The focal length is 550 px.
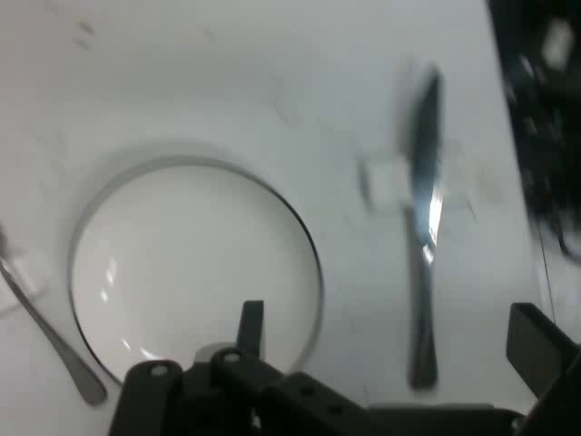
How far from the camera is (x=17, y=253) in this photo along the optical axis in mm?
428

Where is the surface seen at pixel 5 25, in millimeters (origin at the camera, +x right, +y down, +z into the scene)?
(-210, -141, 407)

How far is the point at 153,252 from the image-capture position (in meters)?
0.42

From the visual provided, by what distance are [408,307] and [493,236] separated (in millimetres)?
84

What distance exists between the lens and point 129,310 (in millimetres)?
425

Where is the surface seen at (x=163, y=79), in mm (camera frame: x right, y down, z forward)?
(-94, -102, 409)

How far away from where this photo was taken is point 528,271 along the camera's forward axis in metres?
0.42

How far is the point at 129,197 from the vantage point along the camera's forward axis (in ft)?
1.37

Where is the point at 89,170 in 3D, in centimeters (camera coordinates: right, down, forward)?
(-15.4, -3.6, 42.1)

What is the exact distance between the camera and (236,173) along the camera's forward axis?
413mm

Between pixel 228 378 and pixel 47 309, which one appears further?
pixel 47 309

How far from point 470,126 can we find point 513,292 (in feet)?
0.43

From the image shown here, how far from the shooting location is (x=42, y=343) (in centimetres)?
44.4

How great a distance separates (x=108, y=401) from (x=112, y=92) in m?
0.24

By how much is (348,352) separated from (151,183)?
202 mm

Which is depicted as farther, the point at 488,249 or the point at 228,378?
the point at 488,249

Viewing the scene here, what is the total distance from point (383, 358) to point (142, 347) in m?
0.19

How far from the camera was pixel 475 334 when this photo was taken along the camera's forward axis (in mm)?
430

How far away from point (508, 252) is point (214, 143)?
0.24 metres

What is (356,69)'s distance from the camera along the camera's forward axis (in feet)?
1.32

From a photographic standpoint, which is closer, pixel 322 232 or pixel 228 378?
pixel 228 378
